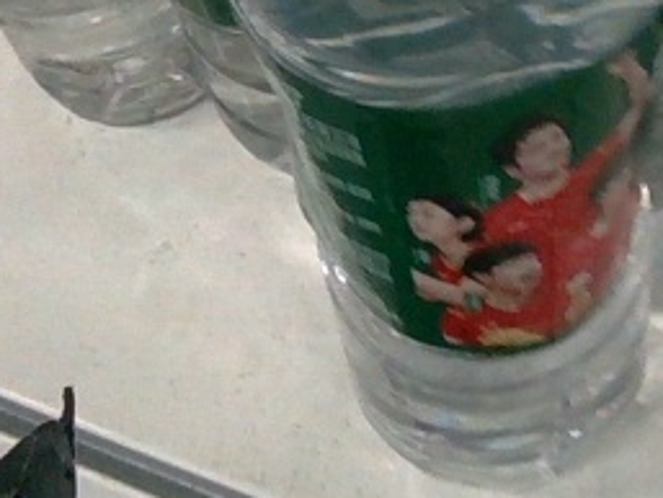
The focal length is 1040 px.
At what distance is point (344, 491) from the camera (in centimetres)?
22.7

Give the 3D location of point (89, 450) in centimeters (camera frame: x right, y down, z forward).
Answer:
(-5.7, 4.8, 25.1)

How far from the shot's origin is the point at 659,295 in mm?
239

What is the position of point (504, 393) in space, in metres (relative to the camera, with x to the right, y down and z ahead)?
(0.030, 0.025, 0.179)

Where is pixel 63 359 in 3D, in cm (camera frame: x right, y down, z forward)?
(-6.6, 2.7, 26.1)

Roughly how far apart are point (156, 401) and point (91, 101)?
3.79 inches

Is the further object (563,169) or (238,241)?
(238,241)

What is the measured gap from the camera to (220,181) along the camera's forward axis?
285mm

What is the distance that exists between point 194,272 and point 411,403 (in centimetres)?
9.3

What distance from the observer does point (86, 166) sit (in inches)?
11.71

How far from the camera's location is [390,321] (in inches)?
6.35

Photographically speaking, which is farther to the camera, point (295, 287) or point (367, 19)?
point (295, 287)

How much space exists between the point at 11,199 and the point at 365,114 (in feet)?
0.647

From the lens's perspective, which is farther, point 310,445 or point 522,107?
point 310,445

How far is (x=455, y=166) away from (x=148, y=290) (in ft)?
0.516

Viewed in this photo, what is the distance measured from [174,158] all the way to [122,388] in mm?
71

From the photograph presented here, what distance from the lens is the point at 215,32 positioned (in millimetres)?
233

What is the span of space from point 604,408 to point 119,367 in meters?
0.117

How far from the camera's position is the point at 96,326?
26.5 cm

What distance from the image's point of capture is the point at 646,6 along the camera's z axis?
0.120 m

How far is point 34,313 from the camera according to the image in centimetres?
27.1
